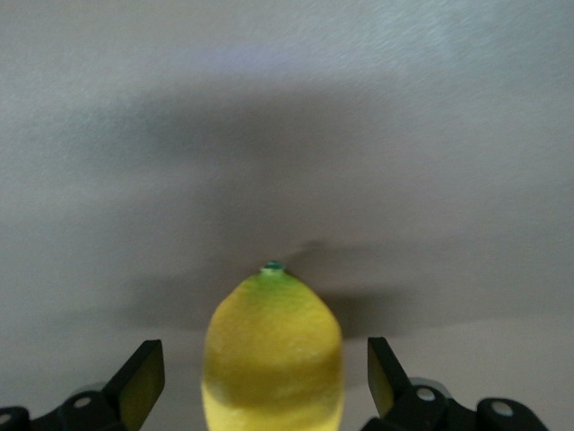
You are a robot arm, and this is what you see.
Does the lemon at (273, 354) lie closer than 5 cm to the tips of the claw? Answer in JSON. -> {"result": true}
